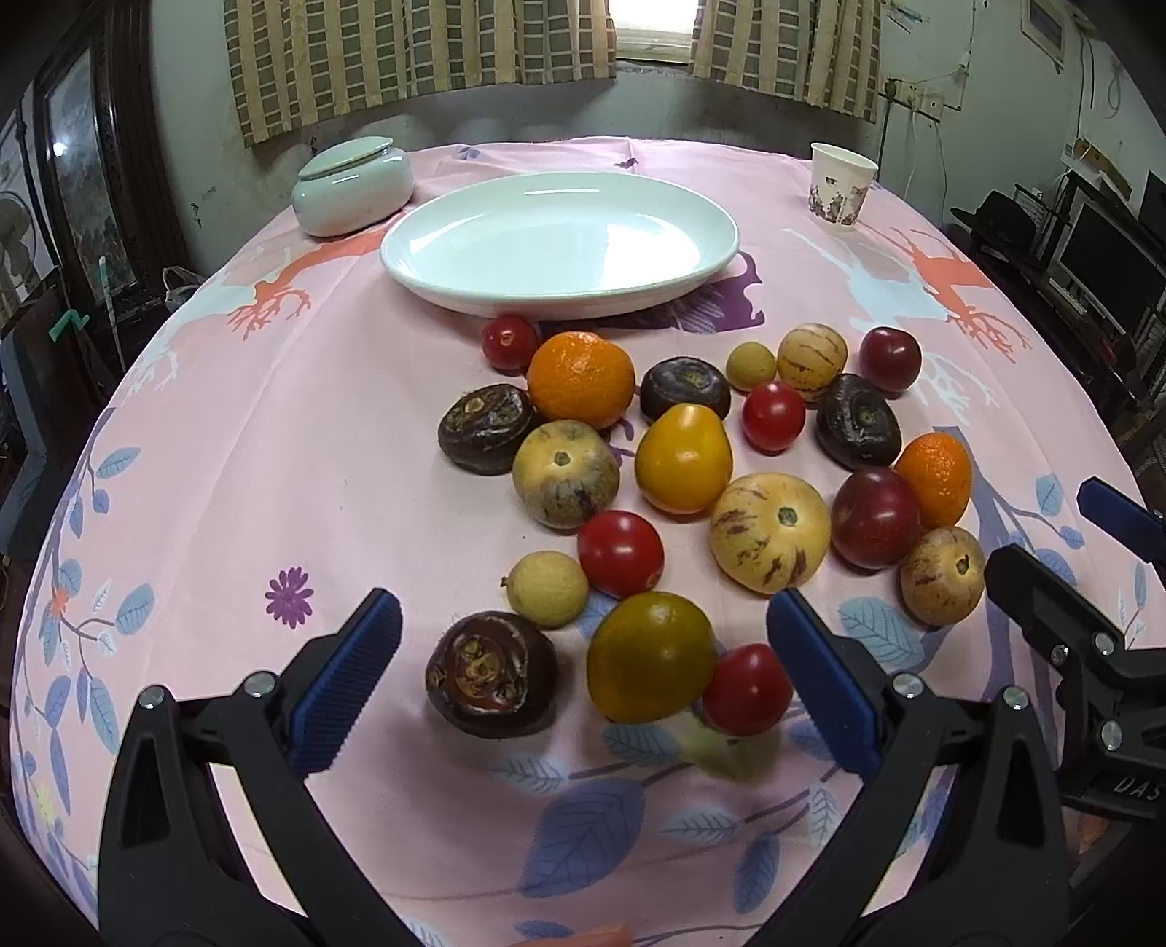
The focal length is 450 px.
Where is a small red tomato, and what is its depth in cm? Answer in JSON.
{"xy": [621, 551], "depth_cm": 14.3}
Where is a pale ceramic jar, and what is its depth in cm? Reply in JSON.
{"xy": [358, 182], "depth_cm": 33.4}
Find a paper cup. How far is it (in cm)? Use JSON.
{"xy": [844, 175], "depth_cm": 30.8}
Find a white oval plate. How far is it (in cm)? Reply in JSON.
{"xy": [556, 245], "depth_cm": 31.1}
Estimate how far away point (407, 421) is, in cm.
20.9
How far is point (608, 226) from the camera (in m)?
0.331
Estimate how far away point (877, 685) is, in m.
0.063
